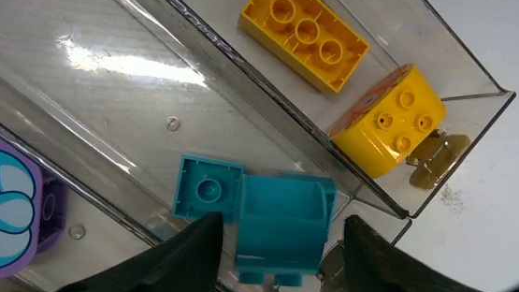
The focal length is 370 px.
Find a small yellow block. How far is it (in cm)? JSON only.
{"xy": [289, 20], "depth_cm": 17.9}
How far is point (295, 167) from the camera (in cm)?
21.7
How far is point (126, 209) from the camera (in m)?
0.198
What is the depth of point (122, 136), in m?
0.193
